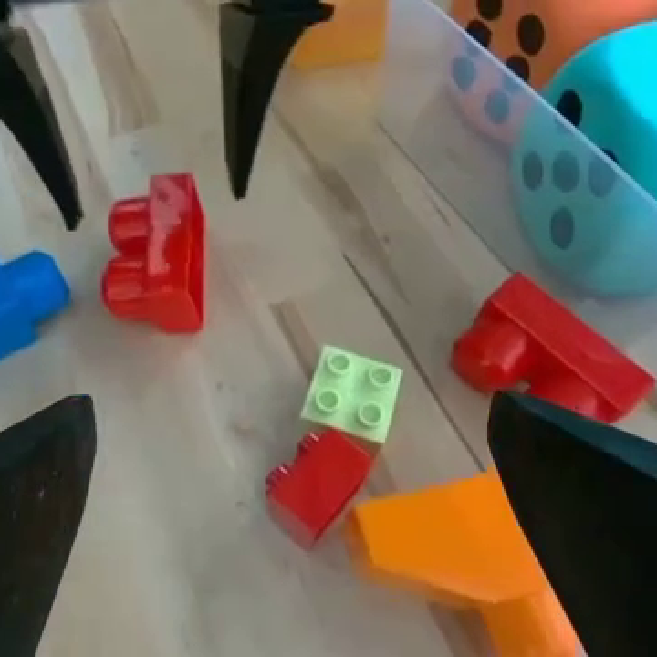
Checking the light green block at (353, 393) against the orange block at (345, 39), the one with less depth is the light green block.
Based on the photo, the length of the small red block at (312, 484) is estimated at 3.6 centimeters.
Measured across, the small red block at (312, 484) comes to 2.1 centimeters.
